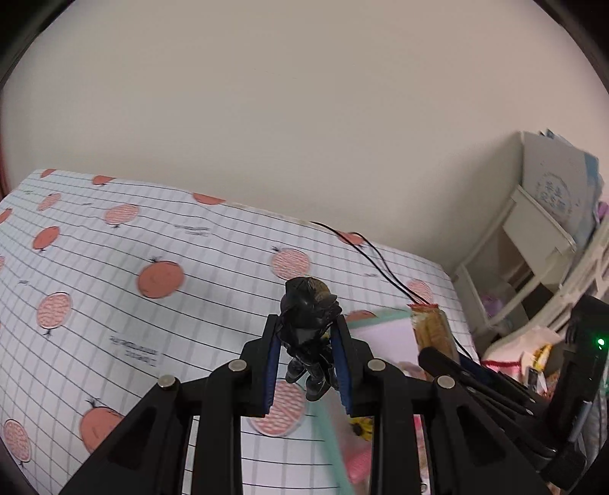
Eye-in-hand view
The z-distance from the camera to the surface at [430, 240] is 20.2 inches.
Measured from the camera, the surface at [428, 324] is 6.9 inches away.
The surface at [227, 187] is at a depth of 17.6 inches.
In this image, the depth of the surface at [382, 153] is roughly 15.3 inches.
In the real scene, the surface at [110, 224] and the surface at [382, 153] are separated by 20.0 inches, point to point.
The straight-line distance between the surface at [227, 187] and the surface at [488, 295] is 28.9 inches.
